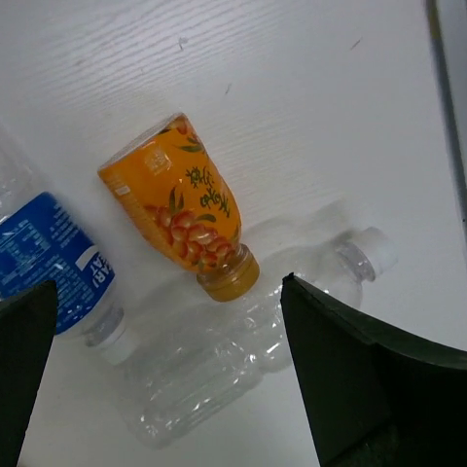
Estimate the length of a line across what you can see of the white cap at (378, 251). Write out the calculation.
Actual size ≈ 3.1 cm
Edge pixels: (362, 231), (391, 268)
Apparent size = sqrt((391 - 362)^2 + (268 - 231)^2) = 47 px
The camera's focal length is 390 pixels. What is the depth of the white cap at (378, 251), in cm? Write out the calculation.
Distance = focal length * actual size / apparent size = 390 * 3.1 / 47 = 25.7 cm
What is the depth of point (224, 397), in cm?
32.0
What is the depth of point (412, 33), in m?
0.267
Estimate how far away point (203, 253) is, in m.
0.227
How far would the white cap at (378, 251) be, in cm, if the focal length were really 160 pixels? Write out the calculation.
Distance = focal length * actual size / apparent size = 160 * 3.1 / 47 = 10.6 cm
